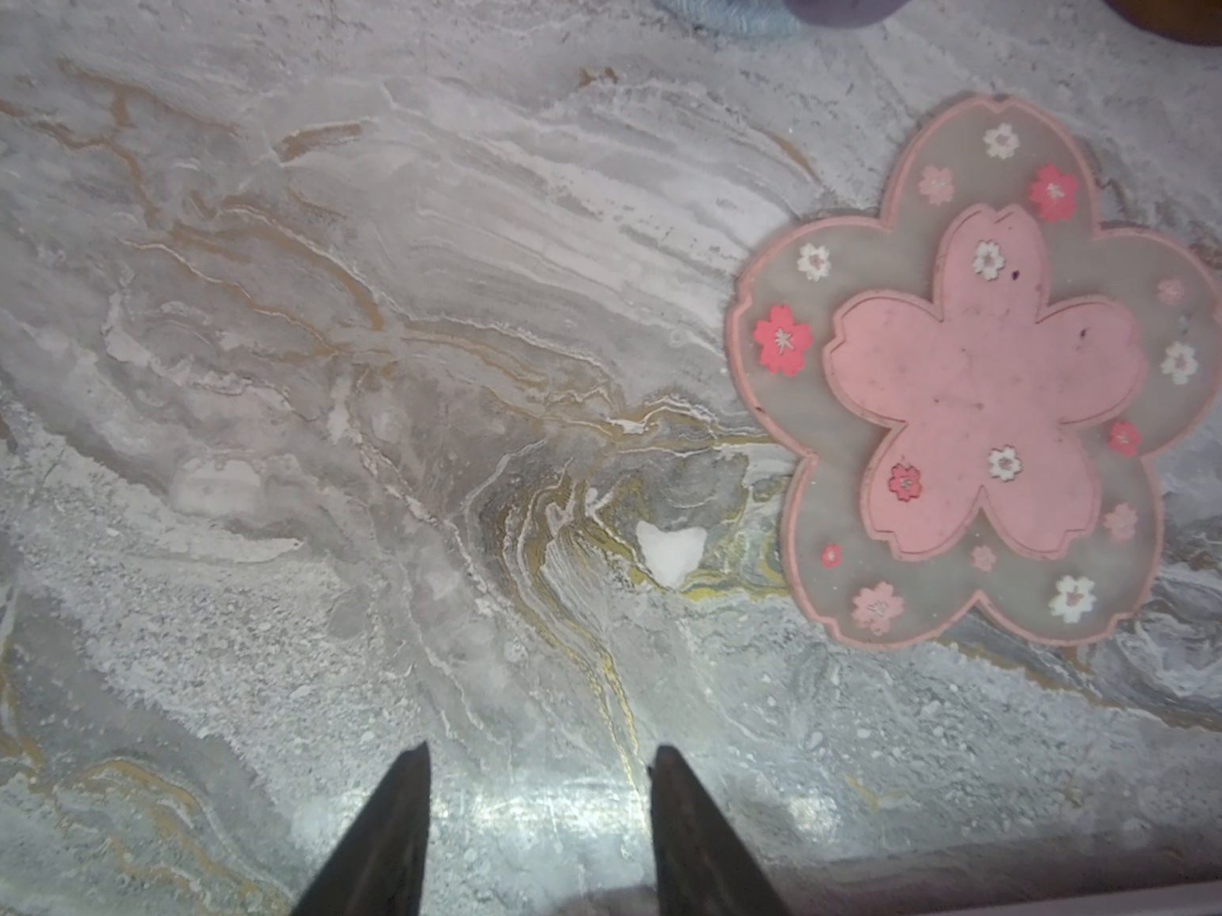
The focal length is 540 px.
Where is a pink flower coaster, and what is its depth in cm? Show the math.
Position in the image: (1016, 340)
Edges: (835, 217), (1135, 609)
Apparent size = √((1135 - 835)² + (609 - 217)²) = 494 px
Real size ≈ 14.9 cm
Depth = focal length · real size / apparent size = 540 · 14.9 / 494 = 16.3 cm
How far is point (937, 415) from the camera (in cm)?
16.0
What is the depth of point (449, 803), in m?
0.158
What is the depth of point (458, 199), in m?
0.150
